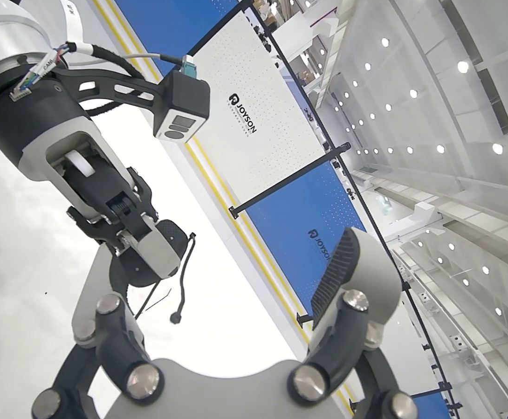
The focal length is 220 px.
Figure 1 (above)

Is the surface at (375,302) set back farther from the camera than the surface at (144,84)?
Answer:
No.
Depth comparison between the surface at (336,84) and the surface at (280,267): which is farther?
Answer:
The surface at (336,84).
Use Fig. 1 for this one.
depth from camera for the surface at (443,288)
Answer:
About 4.95 m.
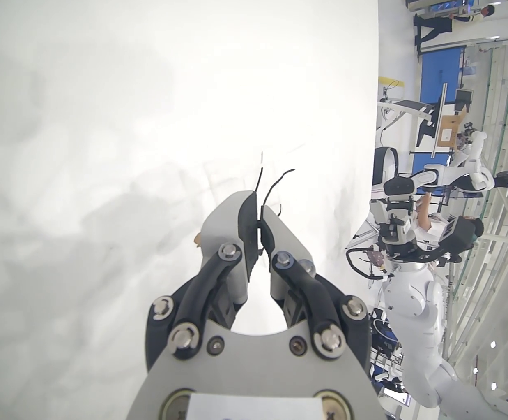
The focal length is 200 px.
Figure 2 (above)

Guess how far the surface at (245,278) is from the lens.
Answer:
About 0.09 m.
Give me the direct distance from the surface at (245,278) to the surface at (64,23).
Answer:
About 0.16 m.
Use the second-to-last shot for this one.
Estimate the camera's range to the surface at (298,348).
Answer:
About 2.31 m.
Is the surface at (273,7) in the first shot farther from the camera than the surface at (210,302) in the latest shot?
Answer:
Yes.
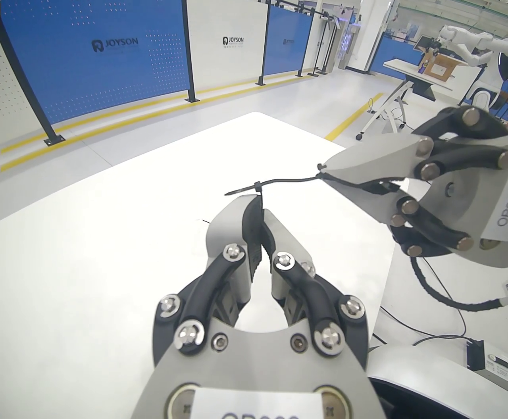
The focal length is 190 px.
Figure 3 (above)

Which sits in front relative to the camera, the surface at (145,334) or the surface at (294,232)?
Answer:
The surface at (145,334).
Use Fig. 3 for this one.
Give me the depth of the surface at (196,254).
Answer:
About 0.31 m.
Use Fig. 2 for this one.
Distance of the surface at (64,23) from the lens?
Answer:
About 0.09 m.
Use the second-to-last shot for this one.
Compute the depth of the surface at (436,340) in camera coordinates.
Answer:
About 0.38 m.
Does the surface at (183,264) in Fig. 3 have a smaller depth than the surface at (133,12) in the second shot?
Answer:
No.
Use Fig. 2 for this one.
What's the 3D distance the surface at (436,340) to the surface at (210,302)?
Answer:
About 0.57 m.
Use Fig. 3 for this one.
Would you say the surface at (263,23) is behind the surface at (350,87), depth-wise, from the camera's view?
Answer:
No.
